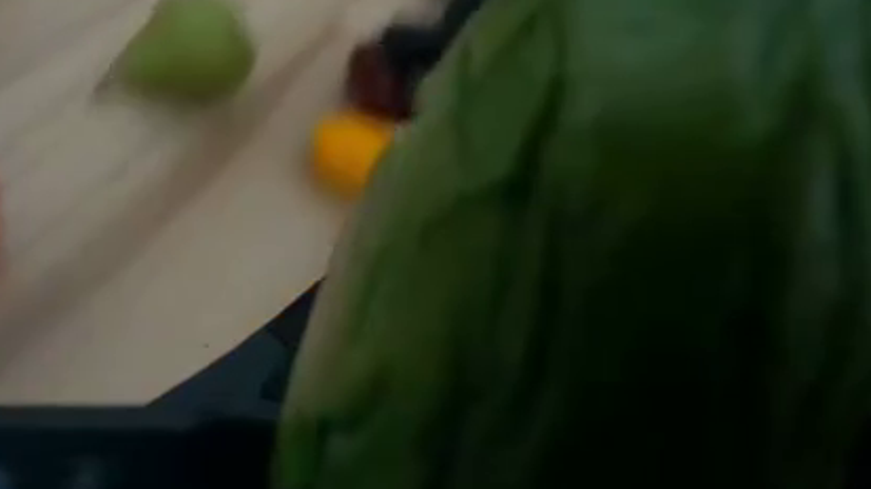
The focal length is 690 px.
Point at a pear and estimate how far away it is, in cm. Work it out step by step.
Position in the image: (188, 57)
Edge pixels: (144, 26), (246, 77)
Size in pixels = √((246 - 144)² + (77 - 26)²) = 114 px
Real size ≈ 7.6 cm
Depth = focal length × real size / size in pixels = 690 × 7.6 / 114 = 46.0 cm
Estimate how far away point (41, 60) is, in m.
0.477
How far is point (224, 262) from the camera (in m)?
0.463
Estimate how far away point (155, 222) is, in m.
0.456
